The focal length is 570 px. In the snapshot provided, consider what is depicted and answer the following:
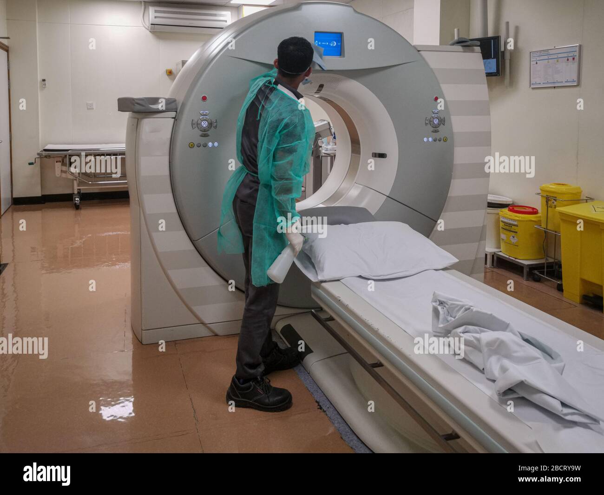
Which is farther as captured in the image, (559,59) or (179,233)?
(559,59)

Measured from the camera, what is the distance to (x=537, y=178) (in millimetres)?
3996

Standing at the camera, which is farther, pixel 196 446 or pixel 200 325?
pixel 200 325

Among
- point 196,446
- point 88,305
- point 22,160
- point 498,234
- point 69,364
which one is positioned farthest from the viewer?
point 22,160

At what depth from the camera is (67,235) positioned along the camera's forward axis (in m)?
4.84

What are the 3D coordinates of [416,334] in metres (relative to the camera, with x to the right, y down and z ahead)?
(0.35, 0.27, 1.74)

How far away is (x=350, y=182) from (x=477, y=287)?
105 cm

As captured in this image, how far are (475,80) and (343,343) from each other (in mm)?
1590

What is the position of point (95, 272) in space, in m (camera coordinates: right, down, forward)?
(-1.40, 0.17, 3.82)

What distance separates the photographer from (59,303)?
3209 millimetres

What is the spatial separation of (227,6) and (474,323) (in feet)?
20.4

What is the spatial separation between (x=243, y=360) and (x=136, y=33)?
5601 mm

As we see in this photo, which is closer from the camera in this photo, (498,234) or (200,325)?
(200,325)

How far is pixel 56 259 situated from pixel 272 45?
2528mm

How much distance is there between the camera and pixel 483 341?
1.48m

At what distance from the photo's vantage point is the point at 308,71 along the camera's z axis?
6.87 feet

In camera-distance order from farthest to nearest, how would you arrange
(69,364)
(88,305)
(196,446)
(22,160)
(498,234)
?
(22,160), (498,234), (88,305), (69,364), (196,446)

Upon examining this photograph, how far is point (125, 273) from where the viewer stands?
380 cm

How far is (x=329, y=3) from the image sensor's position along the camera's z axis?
2.55 metres

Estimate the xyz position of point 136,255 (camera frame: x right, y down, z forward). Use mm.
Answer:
(-757, 36, 2584)

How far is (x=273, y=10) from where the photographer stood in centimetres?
248

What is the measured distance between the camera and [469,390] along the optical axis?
1.41 metres

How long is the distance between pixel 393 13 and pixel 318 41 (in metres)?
3.65
